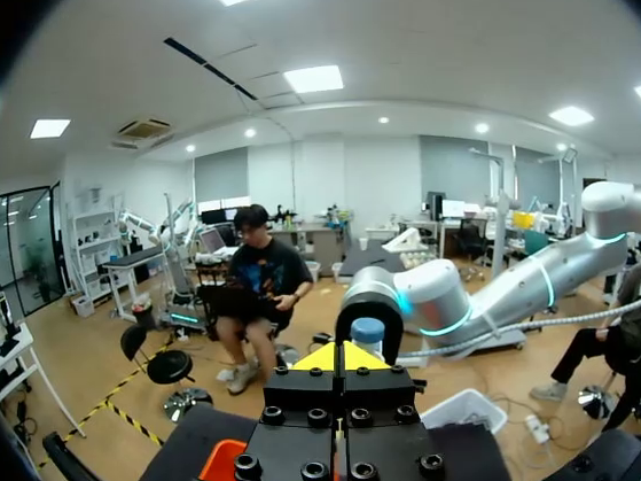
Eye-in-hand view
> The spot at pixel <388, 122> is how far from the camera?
3828 mm, roughly.
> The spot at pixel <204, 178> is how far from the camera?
5415 mm, roughly.
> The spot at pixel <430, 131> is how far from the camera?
4144 mm, roughly.
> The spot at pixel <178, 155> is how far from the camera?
4635 mm, roughly.
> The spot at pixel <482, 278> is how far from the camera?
3153 mm, roughly.
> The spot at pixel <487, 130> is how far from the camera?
3467 mm, roughly.
